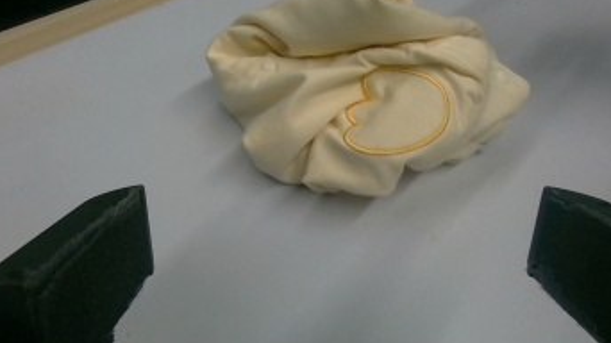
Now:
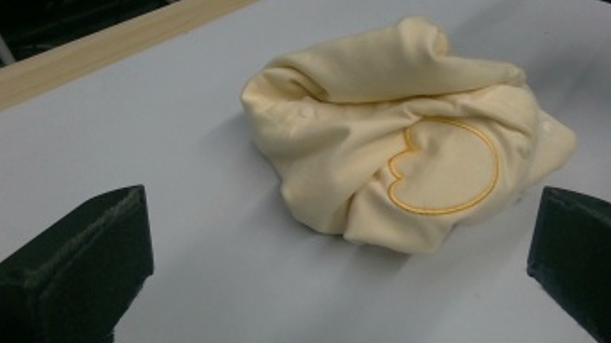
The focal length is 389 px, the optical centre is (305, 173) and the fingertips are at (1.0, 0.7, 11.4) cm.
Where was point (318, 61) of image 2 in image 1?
[278, 15]
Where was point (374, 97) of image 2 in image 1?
[331, 48]
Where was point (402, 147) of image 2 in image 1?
[360, 96]
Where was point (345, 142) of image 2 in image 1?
[302, 88]
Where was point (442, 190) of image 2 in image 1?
[394, 132]
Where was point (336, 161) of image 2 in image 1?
[293, 107]
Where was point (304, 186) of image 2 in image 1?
[263, 133]
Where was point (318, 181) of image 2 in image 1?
[276, 127]
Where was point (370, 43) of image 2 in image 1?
out of view
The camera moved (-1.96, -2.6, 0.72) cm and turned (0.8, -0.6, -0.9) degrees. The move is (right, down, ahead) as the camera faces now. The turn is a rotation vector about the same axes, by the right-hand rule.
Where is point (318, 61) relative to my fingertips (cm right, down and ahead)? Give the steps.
Same point in image 1: (278, 15)
Lens distortion: small
Corrected for the turn = (278, 15) rotated by (-0.8, 0.6, 0.9) degrees = (285, 21)
Parallax in y = 21 - 61 = -40 px
Pixels from centre = 21 - 173 = -152 px
Depth = (focal length * move down - pixels from centre * move ahead) / parallax = (389 * (-2.6) - (-152) * 0.72) / (-40) = (-1011.4 - (-109.44)) / (-40) = -901.96 / (-40) = 22.5 cm
Right of the camera = (x - centre x) * depth / focal length = (318 - 305) * 22.5 / 389 = 0.8 cm
Down from the camera = (y - centre y) * depth / focal length = (61 - 173) * 22.5 / 389 = -6.5 cm
Offset = (right, down, depth) - fingertips = (0.8, -6.5, 22.5) - (1.0, 0.7, 11.4) = (-0.2, -7.2, 11.1) cm
Would closing now pinch that exact spot? no
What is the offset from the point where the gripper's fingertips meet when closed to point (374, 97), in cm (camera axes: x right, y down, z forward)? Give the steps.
Same point in image 1: (331, 48)
Lens distortion: small
Corrected for the turn = (331, 48) rotated by (-0.8, 0.6, 0.9) degrees = (337, 54)
Parallax in y = 54 - 97 = -43 px
Pixels from centre = 54 - 173 = -119 px
Depth = (focal length * move down - pixels from centre * move ahead) / parallax = (389 * (-2.6) - (-119) * 0.72) / (-43) = (-1011.4 - (-85.68)) / (-43) = -925.72 / (-43) = 21.5 cm
Right of the camera = (x - centre x) * depth / focal length = (374 - 305) * 21.5 / 389 = 3.8 cm
Down from the camera = (y - centre y) * depth / focal length = (97 - 173) * 21.5 / 389 = -4.2 cm
Offset = (right, down, depth) - fingertips = (3.8, -4.2, 21.5) - (1.0, 0.7, 11.4) = (2.8, -4.9, 10.1) cm
Would closing now pinch that exact spot? no
